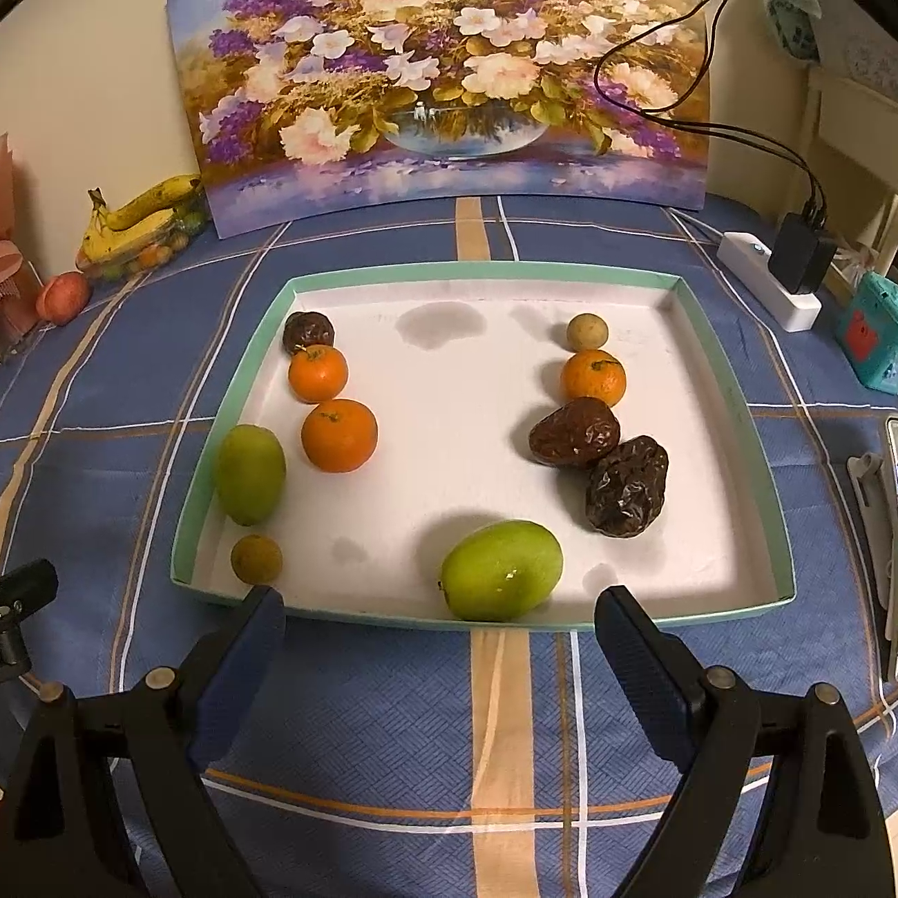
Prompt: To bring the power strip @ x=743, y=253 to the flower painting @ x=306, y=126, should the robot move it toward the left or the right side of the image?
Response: Left

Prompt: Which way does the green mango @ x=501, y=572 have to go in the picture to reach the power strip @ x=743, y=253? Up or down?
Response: Up

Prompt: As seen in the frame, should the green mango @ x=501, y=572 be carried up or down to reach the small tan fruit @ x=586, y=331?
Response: Up

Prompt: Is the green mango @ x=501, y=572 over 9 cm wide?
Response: Nope

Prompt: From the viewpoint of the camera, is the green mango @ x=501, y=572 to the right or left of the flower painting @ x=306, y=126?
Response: Right

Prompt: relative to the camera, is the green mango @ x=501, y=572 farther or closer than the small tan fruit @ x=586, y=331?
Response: Closer

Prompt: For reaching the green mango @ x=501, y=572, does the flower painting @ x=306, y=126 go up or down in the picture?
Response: Down

